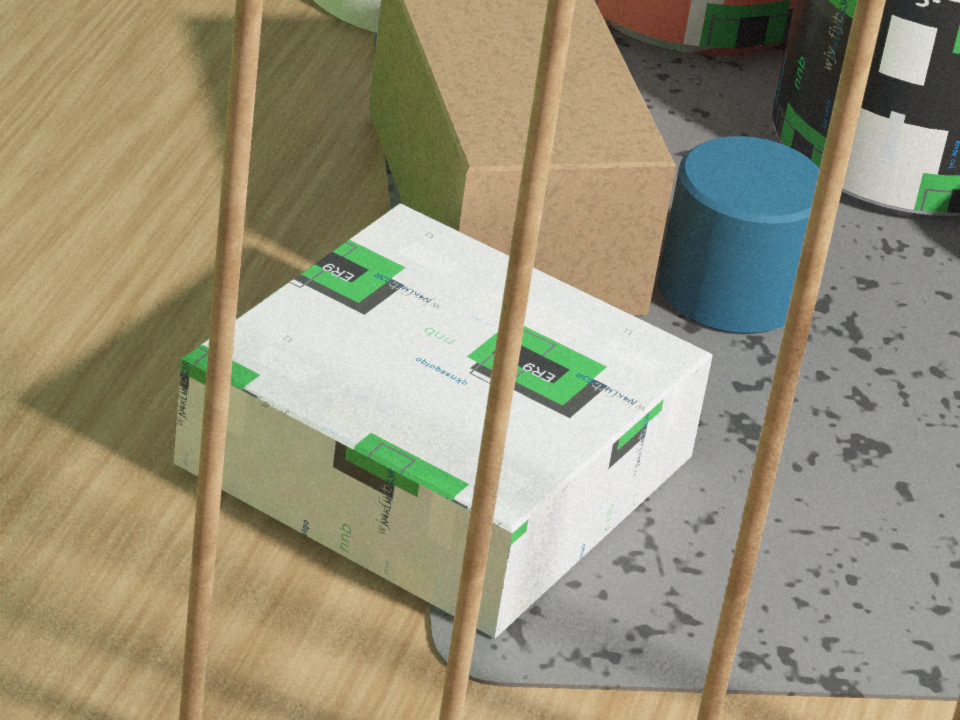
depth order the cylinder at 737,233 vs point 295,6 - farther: point 295,6
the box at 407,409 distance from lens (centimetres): 62.1
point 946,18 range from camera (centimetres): 72.0
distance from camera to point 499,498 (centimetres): 60.1
